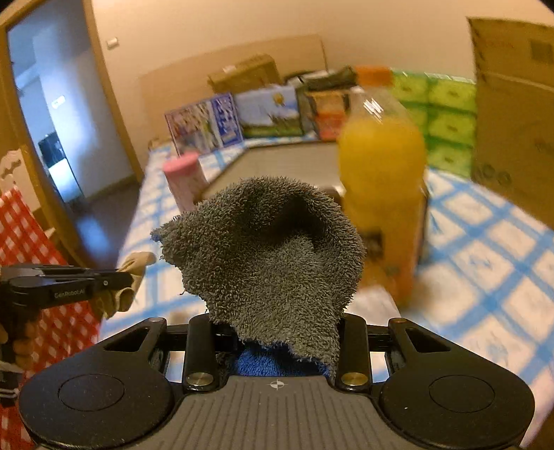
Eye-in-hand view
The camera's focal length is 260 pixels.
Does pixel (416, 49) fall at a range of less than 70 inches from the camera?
yes
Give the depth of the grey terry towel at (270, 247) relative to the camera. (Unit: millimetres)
89 millimetres
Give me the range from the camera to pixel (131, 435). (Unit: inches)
1.3 inches
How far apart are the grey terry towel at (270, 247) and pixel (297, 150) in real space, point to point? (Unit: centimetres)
49.1 centimetres
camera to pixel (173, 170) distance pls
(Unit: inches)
20.3 inches
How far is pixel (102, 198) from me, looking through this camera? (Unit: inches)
104.1 inches
